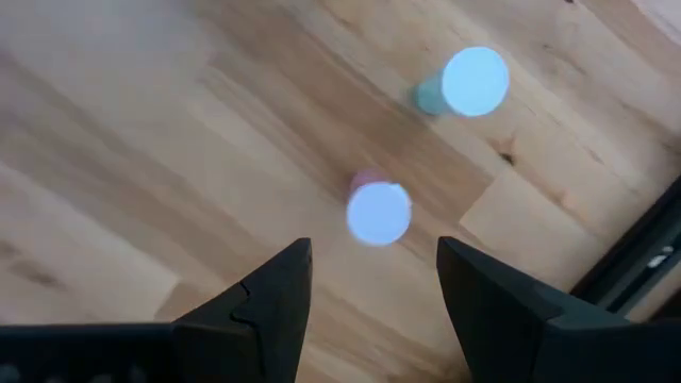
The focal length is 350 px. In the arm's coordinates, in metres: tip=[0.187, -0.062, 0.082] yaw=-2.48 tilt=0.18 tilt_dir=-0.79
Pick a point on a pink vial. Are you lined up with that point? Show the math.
Pink vial: pixel (379, 211)
Going straight down, the gripper lands at: (376, 224)
Gap right in the picture: about 0.001 m
Gap up in the picture: about 0.006 m
Picture right, in the arm's axes = (cos(yaw), sin(yaw)) = (cos(-2.48), sin(-2.48)) = (-0.789, -0.614)
Picture up, in the arm's axes = (-sin(yaw), cos(yaw)) = (0.614, -0.789)
Move = gap right * picture right + gap up * picture up = 0.001 * (-0.789, -0.614) + 0.006 * (0.614, -0.789) = (0.003, -0.005) m
New position = tip + move = (0.187, -0.062) + (0.003, -0.005) = (0.190, -0.067) m
Length of the move = sqrt(0.003^2 + (-0.005)^2) = 0.006 m
Lined up (within 0.02 m)? 0.006 < 0.02, so yes
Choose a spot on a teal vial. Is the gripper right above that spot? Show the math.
Teal vial: pixel (466, 82)
Going straight down, the gripper lands at: (376, 224)
Gap right in the picture: about 0.034 m
Gap up in the picture: about 0.056 m
Picture right, in the arm's axes = (cos(yaw), sin(yaw)) = (cos(-2.48), sin(-2.48)) = (-0.789, -0.614)
Picture up, in the arm's axes = (-sin(yaw), cos(yaw)) = (0.614, -0.789)
Move = gap right * picture right + gap up * picture up = 0.034 * (-0.789, -0.614) + 0.056 * (0.614, -0.789) = (0.008, -0.065) m
New position = tip + move = (0.187, -0.062) + (0.008, -0.065) = (0.195, -0.127) m
Length of the move = sqrt(0.008^2 + (-0.065)^2) = 0.065 m
Lined up (within 0.02 m)? 0.065 >= 0.02, so no
